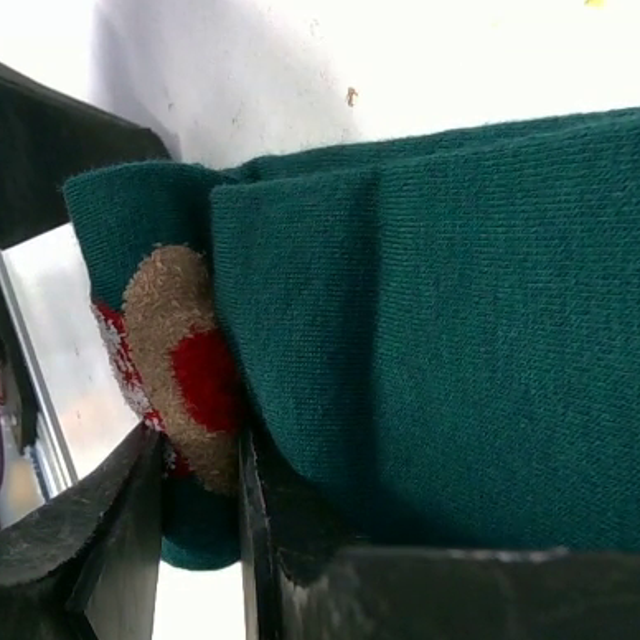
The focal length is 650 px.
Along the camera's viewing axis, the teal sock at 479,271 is 86 millimetres out.
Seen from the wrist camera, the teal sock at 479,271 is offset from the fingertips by 39 millimetres to the right.
